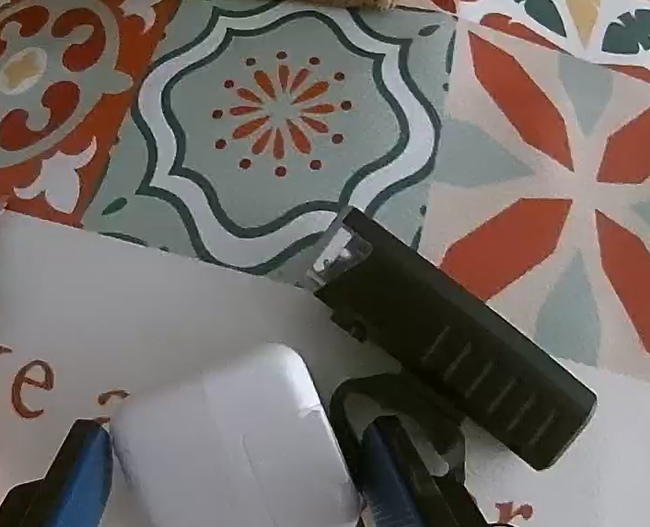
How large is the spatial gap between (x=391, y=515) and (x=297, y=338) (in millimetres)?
56

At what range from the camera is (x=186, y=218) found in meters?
0.150

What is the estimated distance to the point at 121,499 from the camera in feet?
0.419

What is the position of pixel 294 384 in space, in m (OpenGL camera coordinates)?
(-0.006, -0.024, -0.110)

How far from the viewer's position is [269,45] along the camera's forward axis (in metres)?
0.167

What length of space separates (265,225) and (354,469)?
0.068m

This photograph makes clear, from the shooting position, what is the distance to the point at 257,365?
110 millimetres

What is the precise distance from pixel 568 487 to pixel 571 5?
6.18 inches

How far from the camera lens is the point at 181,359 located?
13.9 cm

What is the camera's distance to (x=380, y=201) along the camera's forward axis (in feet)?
0.498

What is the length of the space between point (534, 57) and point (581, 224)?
0.189ft

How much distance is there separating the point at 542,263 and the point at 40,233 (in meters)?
0.141

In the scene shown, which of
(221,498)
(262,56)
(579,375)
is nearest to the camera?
(221,498)

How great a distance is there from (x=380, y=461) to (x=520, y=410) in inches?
1.25

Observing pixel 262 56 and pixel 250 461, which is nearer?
pixel 250 461

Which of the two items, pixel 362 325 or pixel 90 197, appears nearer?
pixel 362 325

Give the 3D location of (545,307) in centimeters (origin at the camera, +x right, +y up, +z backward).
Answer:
(5.9, -1.1, -14.4)

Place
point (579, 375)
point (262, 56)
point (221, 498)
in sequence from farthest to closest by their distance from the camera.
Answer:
point (262, 56)
point (579, 375)
point (221, 498)

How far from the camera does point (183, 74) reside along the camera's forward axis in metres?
0.164

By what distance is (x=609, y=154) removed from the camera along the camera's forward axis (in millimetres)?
158

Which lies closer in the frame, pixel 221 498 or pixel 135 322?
pixel 221 498

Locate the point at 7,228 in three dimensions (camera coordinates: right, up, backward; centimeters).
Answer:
(-9.3, 1.1, -14.9)

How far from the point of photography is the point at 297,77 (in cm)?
16.3
